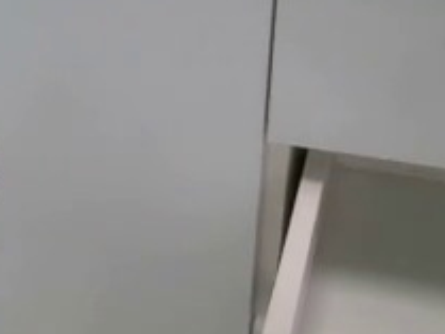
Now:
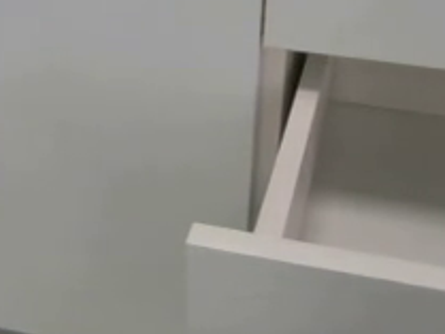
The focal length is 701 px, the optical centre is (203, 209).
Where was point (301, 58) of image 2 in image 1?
[303, 153]
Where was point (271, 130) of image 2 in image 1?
[274, 221]
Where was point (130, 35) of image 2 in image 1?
[134, 127]
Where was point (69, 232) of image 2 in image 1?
[71, 304]
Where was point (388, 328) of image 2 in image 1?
out of view
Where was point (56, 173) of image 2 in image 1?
[59, 249]
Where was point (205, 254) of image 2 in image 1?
out of view
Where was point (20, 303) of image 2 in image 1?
out of view
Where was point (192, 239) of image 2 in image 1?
out of view
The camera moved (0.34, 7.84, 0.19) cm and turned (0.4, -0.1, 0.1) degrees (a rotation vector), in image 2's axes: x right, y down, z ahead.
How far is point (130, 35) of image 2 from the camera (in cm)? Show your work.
In image 1: (134, 127)
Lens distortion: small
Without the rotation = (134, 127) rotated by (-0.4, 0.1, -0.1) degrees = (135, 132)
Parallax in y = 132 - 35 = 97 px
Pixels from centre = 132 - 209 = -77 px
Depth = (focal length × move down - pixels from centre × move ahead) / parallax = (701 × 7.84 - (-77) × 0.19) / 97 = (5495.84 - (-14.63)) / 97 = 5510.47 / 97 = 56.8 cm
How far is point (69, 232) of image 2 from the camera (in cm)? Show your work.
In image 1: (71, 304)
Lens distortion: small
Without the rotation = (71, 304) rotated by (-0.4, 0.1, -0.1) degrees = (72, 309)
Parallax in y = 309 - 232 = 77 px
Pixels from centre = 309 - 209 = 100 px
Depth = (focal length × move down - pixels from centre × move ahead) / parallax = (701 × 7.84 - 100 × 0.19) / 77 = (5495.84 - 19) / 77 = 5476.84 / 77 = 71.1 cm
